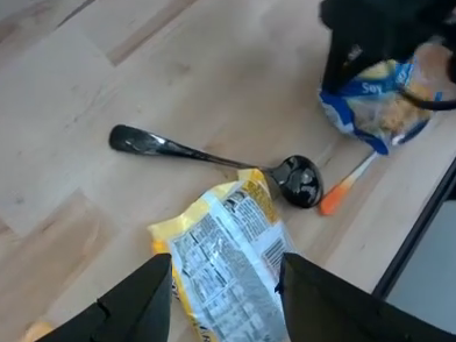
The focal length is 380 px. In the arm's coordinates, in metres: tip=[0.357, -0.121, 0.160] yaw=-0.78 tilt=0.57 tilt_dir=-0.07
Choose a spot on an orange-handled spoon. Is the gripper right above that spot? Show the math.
Orange-handled spoon: at (332, 200)
Spot straight below the gripper: (101, 233)
Offset right in the picture ≈ 0.215 m
Offset up in the picture ≈ 0.024 m
Picture right, in the arm's axes = (cos(yaw), sin(yaw)) = (cos(-0.78), sin(-0.78)) = (0.711, -0.703)
Picture up, in the arm's axes = (-sin(yaw), cos(yaw)) = (0.703, 0.711)
Move = offset right × picture right + offset up × picture up = 0.215 × (0.711, -0.703) + 0.024 × (0.703, 0.711) = (0.170, -0.134) m
Target = tip + move = (0.357, -0.121) + (0.170, -0.134) = (0.527, -0.255) m
Length of the move = √(0.170² + (-0.134)²) = 0.216 m
Lined up (within 0.02 m)? 0.216 ≥ 0.02, so no
